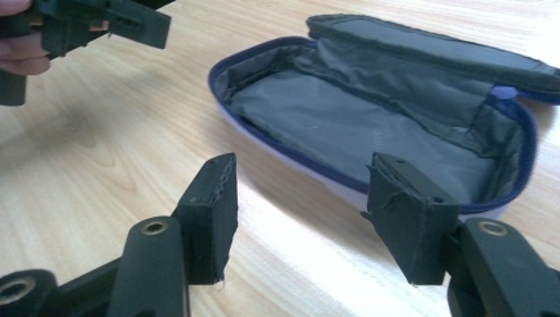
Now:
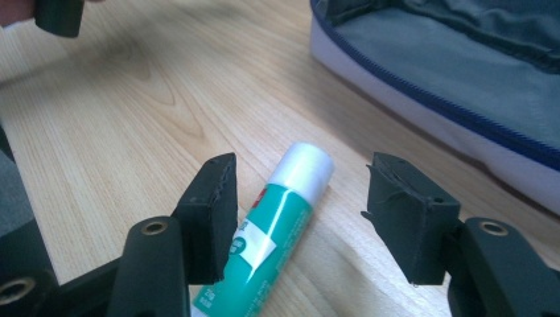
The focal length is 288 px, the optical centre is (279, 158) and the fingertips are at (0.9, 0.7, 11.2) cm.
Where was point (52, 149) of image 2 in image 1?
[8, 215]
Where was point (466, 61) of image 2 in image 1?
[338, 108]
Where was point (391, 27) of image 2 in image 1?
[286, 84]
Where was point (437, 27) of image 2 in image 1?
[319, 82]
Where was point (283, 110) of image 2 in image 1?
[199, 161]
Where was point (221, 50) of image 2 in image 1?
[153, 116]
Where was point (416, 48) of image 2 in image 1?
[304, 100]
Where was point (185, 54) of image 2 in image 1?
[124, 121]
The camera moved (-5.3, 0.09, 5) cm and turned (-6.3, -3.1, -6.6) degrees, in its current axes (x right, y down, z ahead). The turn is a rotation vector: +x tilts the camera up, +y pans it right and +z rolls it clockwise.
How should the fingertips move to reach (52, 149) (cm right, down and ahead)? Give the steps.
In image 1: (8, 215)
Lens distortion: small
Without the rotation = (8, 215) rotated by (6.3, 3.1, 6.6) degrees = (36, 152)
Shift in x = 36 - 52 = -16 px
Pixels from centre = 36 - 279 = -243 px
Depth = (focal length × move right - pixels from centre × move ahead) / shift = (288 × (-5.3) - (-243) × 5) / (-16) = (-1526.4 - (-1215)) / (-16) = -311.4 / (-16) = 19.5 cm
Right of the camera ≈ -15.6 cm
Down from the camera ≈ -0.6 cm
Offset = (right, down, depth) - fingertips = (-15.6, -0.6, 19.5) - (0.9, 0.7, 11.2) = (-16.5, -1.3, 8.3) cm
Between the fingers? no
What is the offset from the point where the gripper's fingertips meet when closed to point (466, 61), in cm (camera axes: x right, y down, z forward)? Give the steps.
In image 1: (338, 108)
Lens distortion: small
Without the rotation = (338, 108) rotated by (6.3, 3.1, 6.6) degrees = (364, 82)
Shift in x = 364 - 466 = -102 px
Pixels from centre = 364 - 279 = 85 px
Depth = (focal length × move right - pixels from centre × move ahead) / shift = (288 × (-5.3) - 85 × 5) / (-102) = (-1526.4 - 425) / (-102) = -1951.4 / (-102) = 19.1 cm
Right of the camera = (x - centre x) × depth / focal length = (466 - 279) × 19.1 / 288 = 12.4 cm
Down from the camera = (y - centre y) × depth / focal length = (61 - 158) × 19.1 / 288 = -6.4 cm
Offset = (right, down, depth) - fingertips = (12.4, -6.4, 19.1) - (0.9, 0.7, 11.2) = (11.5, -7.1, 7.9) cm
Between the fingers? no
